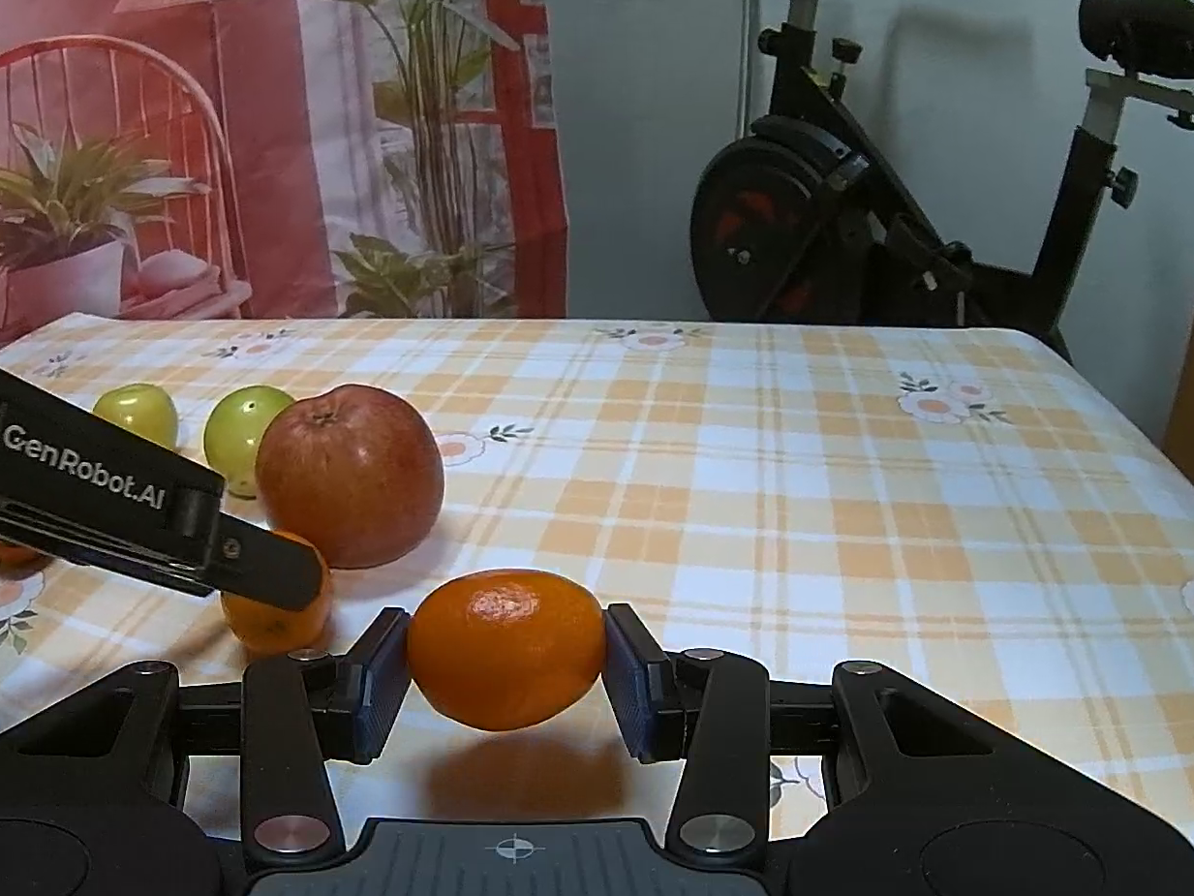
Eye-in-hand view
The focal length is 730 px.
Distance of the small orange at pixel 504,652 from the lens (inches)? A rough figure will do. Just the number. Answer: 5
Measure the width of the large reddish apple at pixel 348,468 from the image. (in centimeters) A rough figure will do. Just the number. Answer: 6
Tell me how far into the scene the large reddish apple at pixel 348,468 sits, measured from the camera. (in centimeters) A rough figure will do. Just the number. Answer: 23
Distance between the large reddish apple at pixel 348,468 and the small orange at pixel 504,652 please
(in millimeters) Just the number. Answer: 116
